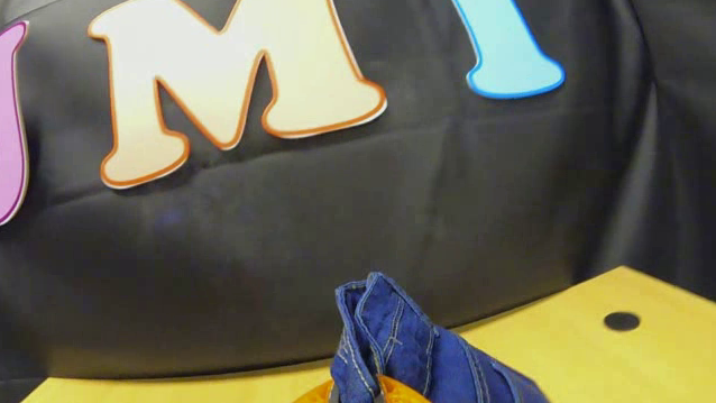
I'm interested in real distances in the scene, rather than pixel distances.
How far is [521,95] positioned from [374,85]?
232 millimetres

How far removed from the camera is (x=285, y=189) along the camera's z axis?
1.506 ft

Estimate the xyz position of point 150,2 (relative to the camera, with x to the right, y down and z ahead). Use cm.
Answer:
(-31.2, -35.2, 39.8)

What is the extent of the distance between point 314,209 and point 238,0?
36.5 centimetres

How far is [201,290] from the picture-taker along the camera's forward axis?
47.9 cm

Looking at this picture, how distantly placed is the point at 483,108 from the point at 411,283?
31.1 centimetres

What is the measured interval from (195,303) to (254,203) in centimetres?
20.5

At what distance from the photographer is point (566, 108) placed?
50.3 cm

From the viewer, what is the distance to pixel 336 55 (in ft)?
1.491

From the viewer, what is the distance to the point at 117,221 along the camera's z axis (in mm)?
429

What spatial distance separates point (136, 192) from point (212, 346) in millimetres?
298

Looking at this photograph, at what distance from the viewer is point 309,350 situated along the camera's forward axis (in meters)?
0.512

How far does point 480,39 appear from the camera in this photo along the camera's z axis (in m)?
0.482

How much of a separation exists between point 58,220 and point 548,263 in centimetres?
82.1

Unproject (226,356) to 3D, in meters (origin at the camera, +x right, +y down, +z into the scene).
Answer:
(-0.215, 0.283, 0.504)

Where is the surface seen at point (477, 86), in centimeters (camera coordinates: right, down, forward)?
(17.5, -19.3, 48.3)

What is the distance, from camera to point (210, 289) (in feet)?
1.572

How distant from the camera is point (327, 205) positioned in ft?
1.544
